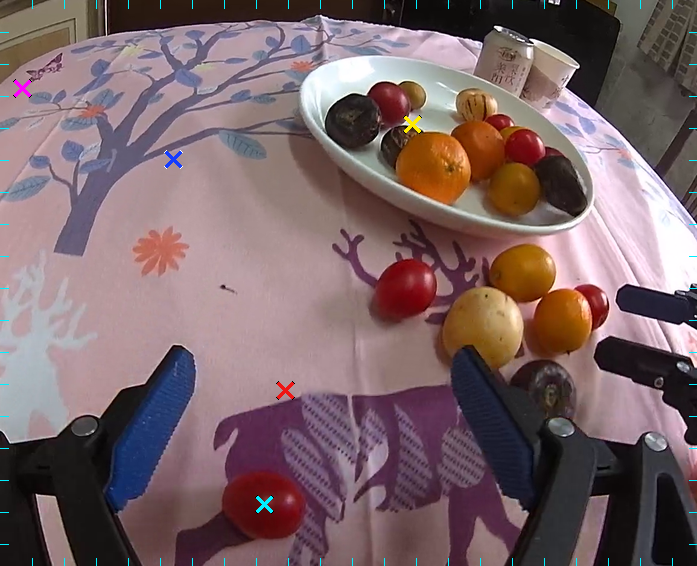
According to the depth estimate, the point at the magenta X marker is 27.0 cm from the camera.
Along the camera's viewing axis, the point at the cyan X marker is 10.7 cm out.
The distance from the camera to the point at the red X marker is 15.8 cm.
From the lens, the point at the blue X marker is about 23.0 cm away.
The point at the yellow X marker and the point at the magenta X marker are 46.3 cm apart.
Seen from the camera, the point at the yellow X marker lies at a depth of 30.1 cm.
